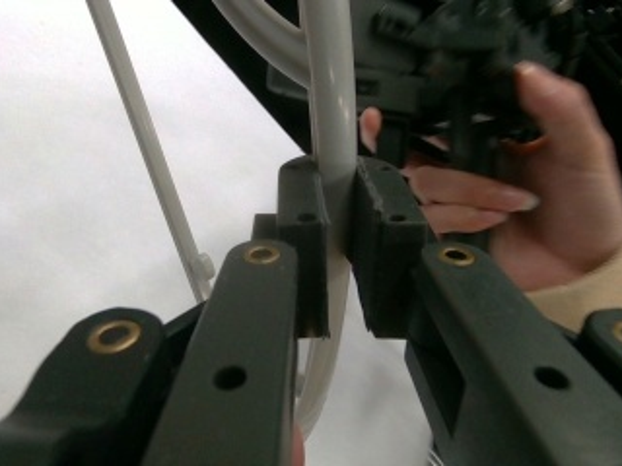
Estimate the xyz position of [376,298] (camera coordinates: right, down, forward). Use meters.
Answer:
(0.014, 0.014, 0.089)

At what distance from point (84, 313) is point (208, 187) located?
0.144m

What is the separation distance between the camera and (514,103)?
0.182 metres

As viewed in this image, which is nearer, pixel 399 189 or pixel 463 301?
pixel 463 301

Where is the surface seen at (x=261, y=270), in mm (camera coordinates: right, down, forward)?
(-9, 7, 75)

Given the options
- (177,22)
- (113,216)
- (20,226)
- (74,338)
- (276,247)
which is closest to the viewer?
(74,338)

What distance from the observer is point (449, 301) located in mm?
68

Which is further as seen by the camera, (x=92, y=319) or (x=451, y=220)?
(x=451, y=220)

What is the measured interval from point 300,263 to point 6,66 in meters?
0.268

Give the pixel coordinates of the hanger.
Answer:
(333,96)

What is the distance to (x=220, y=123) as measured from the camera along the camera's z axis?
38.6 cm

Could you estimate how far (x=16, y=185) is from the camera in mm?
209

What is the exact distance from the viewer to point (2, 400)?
0.153 m

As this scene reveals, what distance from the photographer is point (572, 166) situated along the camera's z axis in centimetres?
19.6

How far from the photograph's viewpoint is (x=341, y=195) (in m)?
0.108

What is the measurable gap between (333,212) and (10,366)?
5.66 inches

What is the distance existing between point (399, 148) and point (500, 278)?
14.4cm

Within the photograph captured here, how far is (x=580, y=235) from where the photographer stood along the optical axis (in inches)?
8.13
